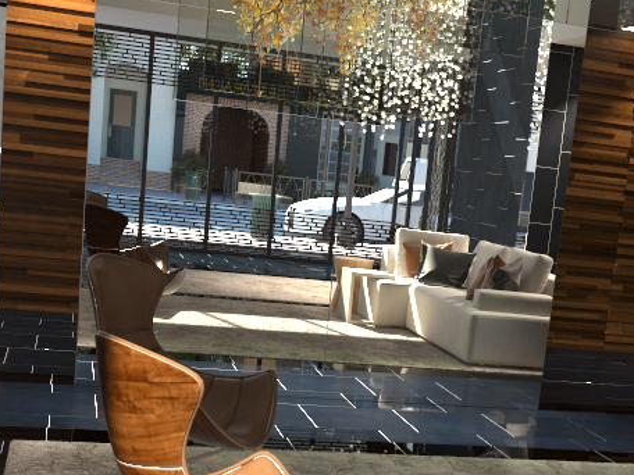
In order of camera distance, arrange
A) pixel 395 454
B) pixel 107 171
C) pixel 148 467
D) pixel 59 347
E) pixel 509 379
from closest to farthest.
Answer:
pixel 148 467, pixel 395 454, pixel 107 171, pixel 509 379, pixel 59 347

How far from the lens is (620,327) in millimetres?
10661

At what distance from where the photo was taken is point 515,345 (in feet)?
24.2

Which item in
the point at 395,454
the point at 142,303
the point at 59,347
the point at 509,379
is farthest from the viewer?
the point at 59,347

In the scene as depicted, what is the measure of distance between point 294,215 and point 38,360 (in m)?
1.88

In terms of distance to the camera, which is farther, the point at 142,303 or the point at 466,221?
the point at 466,221

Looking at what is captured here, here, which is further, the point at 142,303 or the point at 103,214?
the point at 103,214

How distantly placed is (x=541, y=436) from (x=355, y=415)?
41.9 inches

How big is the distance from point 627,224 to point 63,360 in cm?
529

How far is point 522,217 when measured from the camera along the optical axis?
7311 mm

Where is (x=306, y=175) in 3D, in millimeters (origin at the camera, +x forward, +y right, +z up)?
(7047, -50, 342)

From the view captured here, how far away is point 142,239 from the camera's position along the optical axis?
6.90 meters

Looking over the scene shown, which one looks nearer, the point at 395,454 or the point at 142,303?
the point at 142,303

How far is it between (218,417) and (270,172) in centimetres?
242

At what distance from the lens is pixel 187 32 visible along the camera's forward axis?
22.5 feet

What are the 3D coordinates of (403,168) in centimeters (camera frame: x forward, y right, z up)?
(715, 52, 39)

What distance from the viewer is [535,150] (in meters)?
7.29

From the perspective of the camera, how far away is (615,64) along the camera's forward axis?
10442 mm

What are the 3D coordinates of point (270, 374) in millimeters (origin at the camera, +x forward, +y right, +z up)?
(4933, -189, -563)

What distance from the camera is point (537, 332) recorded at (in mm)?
7386

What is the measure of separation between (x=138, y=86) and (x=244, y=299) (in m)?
1.29

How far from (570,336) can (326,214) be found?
424cm

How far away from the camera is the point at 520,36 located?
722 cm
